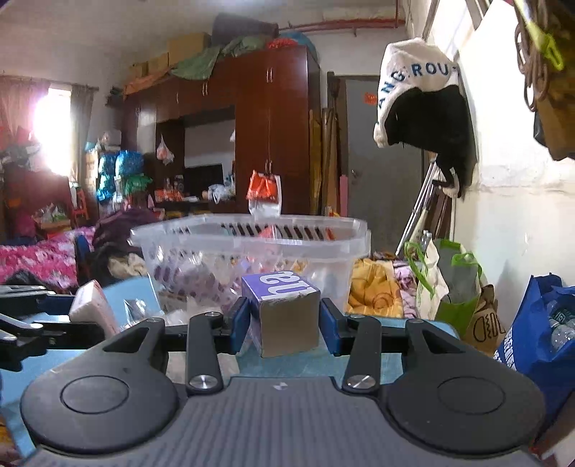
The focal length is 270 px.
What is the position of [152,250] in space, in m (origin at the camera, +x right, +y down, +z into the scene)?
(-0.159, 0.013, 0.296)

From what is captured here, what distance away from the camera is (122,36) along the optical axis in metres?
2.350

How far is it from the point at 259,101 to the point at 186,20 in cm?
170.2

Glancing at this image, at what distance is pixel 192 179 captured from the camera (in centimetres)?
314.0

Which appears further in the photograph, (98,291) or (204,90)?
(204,90)

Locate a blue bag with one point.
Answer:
(539, 334)

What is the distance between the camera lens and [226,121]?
3.026m

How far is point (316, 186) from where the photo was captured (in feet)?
8.496

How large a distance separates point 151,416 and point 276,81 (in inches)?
110.00

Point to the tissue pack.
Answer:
(92, 305)

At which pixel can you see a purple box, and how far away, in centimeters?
[284, 309], 13.1 centimeters

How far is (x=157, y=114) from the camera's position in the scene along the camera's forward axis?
9.354ft

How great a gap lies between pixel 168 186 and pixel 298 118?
1867 mm

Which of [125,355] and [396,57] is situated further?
[396,57]

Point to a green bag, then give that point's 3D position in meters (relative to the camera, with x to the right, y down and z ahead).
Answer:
(449, 287), at (0.446, 0.131, 0.621)

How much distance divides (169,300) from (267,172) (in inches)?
92.73

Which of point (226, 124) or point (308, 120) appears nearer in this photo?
point (308, 120)

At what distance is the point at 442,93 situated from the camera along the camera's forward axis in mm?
1011

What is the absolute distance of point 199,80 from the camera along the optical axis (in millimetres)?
2575

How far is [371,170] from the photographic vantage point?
254.4cm

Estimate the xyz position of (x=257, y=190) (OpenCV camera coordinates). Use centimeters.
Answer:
(-26.5, -47.4, 253.2)
